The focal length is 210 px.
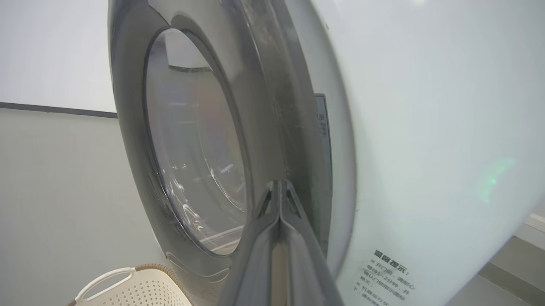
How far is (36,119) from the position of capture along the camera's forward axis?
113.9 cm

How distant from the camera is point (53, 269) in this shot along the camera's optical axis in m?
0.52

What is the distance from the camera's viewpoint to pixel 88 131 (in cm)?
117.1

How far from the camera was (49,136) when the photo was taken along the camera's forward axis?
106.6 cm

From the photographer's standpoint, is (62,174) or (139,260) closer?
(139,260)

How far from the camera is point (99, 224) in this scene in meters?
0.68

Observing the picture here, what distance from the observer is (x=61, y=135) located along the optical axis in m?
1.09

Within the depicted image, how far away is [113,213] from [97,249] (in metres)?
0.15

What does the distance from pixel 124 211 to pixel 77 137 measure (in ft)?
2.31

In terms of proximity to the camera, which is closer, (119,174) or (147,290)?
(147,290)

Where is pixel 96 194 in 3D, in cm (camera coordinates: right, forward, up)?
(-66.8, 78.8, -16.7)

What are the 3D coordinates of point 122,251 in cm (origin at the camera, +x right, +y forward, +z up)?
(-43.6, 60.5, -29.8)

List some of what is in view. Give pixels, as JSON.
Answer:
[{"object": "door", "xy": [130, 148]}]

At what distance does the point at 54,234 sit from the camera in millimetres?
611

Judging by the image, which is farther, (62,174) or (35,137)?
(35,137)

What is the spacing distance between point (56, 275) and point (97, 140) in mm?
816

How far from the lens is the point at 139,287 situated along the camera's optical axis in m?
0.43

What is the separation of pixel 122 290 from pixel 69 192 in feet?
1.97
